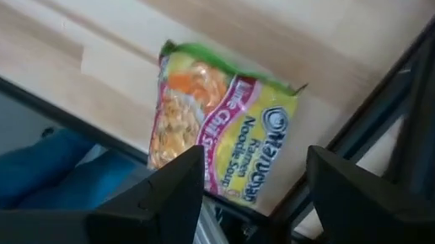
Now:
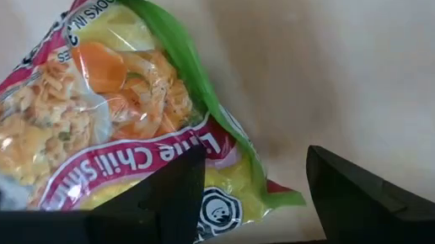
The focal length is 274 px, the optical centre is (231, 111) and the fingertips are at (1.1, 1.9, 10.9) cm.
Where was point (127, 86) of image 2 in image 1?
[195, 82]
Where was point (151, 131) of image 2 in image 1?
[218, 100]
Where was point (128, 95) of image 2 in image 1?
[198, 87]
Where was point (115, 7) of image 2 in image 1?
[172, 55]
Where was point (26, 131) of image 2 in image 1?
[172, 137]
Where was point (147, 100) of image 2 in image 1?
[206, 85]
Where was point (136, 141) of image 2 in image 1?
[216, 109]
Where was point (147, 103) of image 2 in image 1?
[208, 87]
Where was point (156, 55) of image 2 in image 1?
[198, 63]
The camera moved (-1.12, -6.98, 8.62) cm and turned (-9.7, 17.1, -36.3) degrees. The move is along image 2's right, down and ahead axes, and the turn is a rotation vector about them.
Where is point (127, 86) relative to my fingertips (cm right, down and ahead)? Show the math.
In image 1: (195, 82)
Lens distortion: small
Without the rotation = (195, 82) rotated by (9.7, -17.1, 36.3) degrees = (152, -12)
Disparity in y = -12 - 86 = -98 px
Pixels from centre = -12 - 111 = -123 px
Depth = (focal length · move down - pixels from centre · move ahead) / disparity = (274 · (-6.98) - (-123) · 8.62) / (-98) = (-1912.52 - (-1060.26)) / (-98) = -852.26 / (-98) = 8.7 cm
Right of the camera = (x - centre x) · depth / focal length = (127 - 231) · 8.7 / 274 = -3.3 cm
Down from the camera = (y - centre y) · depth / focal length = (86 - 111) · 8.7 / 274 = -0.8 cm
From the fingertips = (right, down, depth) - fingertips = (-3.3, -0.8, 8.7) - (1.1, 1.9, 10.9) = (-4.4, -2.7, -2.2) cm
If I closed now, would that point be between the fingertips? no
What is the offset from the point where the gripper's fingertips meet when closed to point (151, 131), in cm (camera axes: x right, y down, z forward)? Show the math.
In image 1: (218, 100)
Lens distortion: small
Without the rotation = (218, 100) rotated by (9.7, -17.1, 36.3) degrees = (162, 21)
Disparity in y = 21 - 131 = -110 px
Pixels from centre = 21 - 111 = -90 px
Depth = (focal length · move down - pixels from centre · move ahead) / disparity = (274 · (-6.98) - (-90) · 8.62) / (-110) = (-1912.52 - (-775.8)) / (-110) = -1136.72 / (-110) = 10.3 cm
Right of the camera = (x - centre x) · depth / focal length = (151 - 231) · 10.3 / 274 = -3.0 cm
Down from the camera = (y - centre y) · depth / focal length = (131 - 111) · 10.3 / 274 = 0.8 cm
From the fingertips = (right, down, depth) - fingertips = (-3.0, 0.8, 10.3) - (1.1, 1.9, 10.9) = (-4.1, -1.1, -0.6) cm
If I closed now, would that point be between the fingertips? maybe
